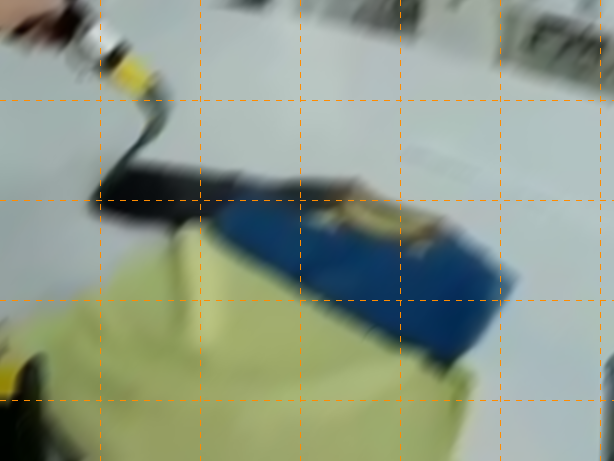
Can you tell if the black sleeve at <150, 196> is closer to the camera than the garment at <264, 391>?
no
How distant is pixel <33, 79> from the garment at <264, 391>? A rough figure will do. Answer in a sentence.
The distance from the garment at <264, 391> to pixel <33, 79> is 877 millimetres.
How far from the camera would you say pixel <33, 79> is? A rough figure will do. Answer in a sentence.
Seen from the camera, pixel <33, 79> lies at a depth of 887 millimetres.
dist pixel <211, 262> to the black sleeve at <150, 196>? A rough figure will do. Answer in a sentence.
Measured point to point, pixel <211, 262> and the black sleeve at <150, 196> are 151 millimetres apart.
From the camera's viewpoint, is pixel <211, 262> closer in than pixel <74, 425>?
no
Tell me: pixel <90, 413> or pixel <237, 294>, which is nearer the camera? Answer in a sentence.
Between pixel <237, 294> and pixel <90, 413>, the nearer to the camera turns out to be pixel <90, 413>.
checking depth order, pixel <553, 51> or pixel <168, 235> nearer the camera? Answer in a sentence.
Comparing pixel <553, 51> and pixel <168, 235>, the smaller distance from the camera belongs to pixel <168, 235>.
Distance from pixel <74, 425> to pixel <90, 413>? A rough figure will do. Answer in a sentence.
From pixel <90, 413> to pixel <74, 425> it is 17 millimetres.
